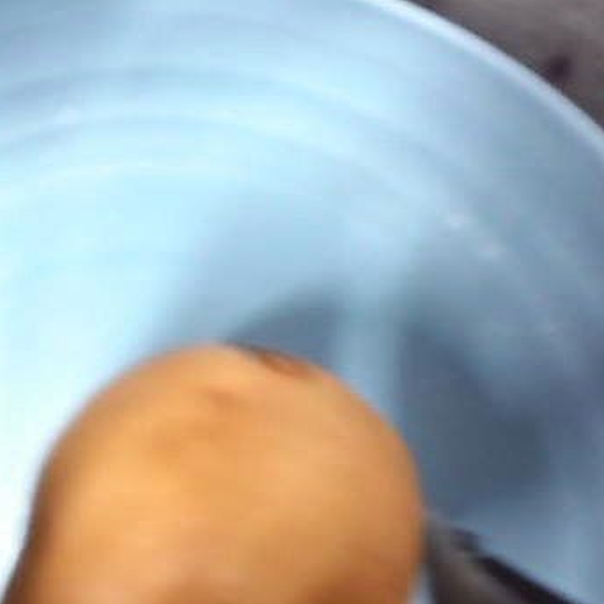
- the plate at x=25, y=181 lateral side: left
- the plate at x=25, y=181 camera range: 14.2 centimeters
